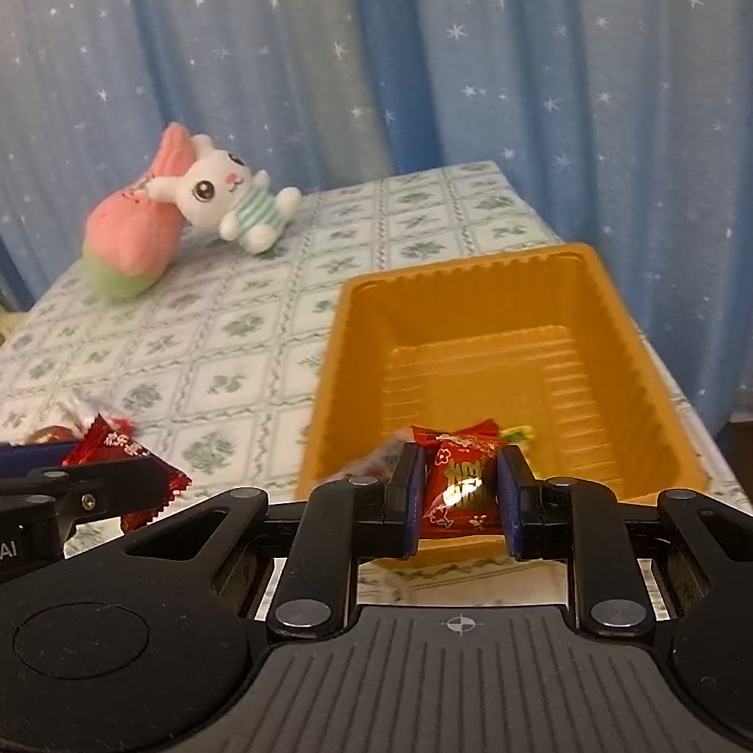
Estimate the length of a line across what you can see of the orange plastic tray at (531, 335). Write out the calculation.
Physical size ≈ 22.0 cm
Edges: (323, 370), (657, 372)
Size in pixels = √((657 − 323)² + (372 − 370)²) = 334 px
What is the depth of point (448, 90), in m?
0.829
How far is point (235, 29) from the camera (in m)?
0.777
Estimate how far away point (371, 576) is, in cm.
29.6
